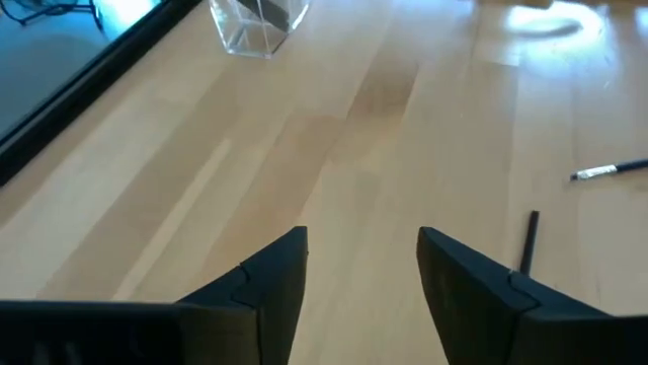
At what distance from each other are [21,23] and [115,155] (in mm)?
2773

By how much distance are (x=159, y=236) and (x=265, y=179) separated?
0.287ft

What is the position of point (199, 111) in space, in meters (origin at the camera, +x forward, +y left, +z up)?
(0.308, 0.120, 0.070)

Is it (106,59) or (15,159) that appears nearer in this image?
(15,159)

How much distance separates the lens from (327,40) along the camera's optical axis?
1.190 ft

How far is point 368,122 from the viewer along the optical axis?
0.960 ft

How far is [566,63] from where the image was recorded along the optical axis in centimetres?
33.2

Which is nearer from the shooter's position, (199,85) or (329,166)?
(329,166)

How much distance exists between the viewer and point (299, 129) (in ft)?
0.953

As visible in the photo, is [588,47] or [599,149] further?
[588,47]

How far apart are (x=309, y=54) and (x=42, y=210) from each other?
276 millimetres

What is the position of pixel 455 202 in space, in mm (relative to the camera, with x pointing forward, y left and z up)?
(244, -96, -13)

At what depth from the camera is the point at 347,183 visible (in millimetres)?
257

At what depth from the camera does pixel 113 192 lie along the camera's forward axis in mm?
260

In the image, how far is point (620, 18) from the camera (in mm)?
373

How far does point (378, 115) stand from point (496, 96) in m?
0.116

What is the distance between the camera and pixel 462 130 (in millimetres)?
284

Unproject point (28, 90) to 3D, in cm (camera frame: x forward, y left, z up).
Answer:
(174.4, 160.2, 50.6)

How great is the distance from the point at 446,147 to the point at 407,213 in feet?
0.241

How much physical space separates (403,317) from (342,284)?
0.139 ft

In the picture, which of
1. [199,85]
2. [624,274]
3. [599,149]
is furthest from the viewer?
[199,85]

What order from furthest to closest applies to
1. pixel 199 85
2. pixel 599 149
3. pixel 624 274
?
pixel 199 85 > pixel 599 149 > pixel 624 274

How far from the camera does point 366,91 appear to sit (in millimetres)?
315
